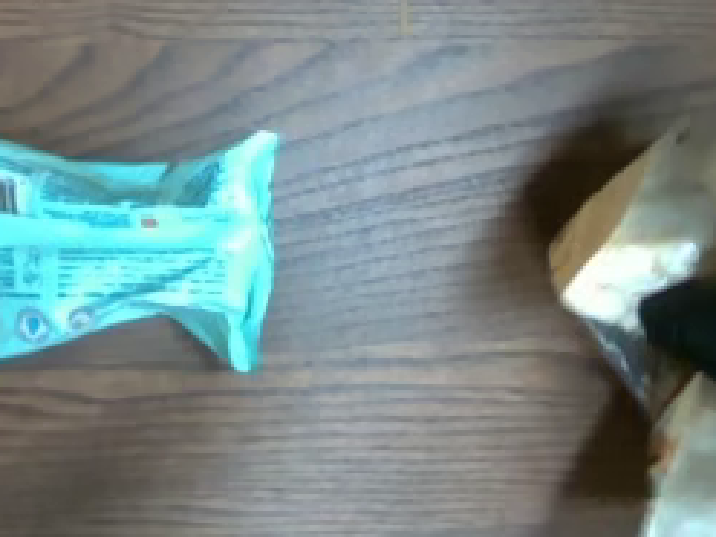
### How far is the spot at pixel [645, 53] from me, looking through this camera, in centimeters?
The camera is 39.0 centimeters from the spot at pixel [645, 53].

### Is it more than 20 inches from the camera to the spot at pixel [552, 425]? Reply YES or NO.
NO.

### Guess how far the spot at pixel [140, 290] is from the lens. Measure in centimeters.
32.0 centimeters, roughly.

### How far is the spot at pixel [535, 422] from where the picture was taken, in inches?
15.0 inches.

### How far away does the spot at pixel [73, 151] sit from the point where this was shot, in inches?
That's 13.6 inches.

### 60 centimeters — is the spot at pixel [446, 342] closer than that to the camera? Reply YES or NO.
YES.

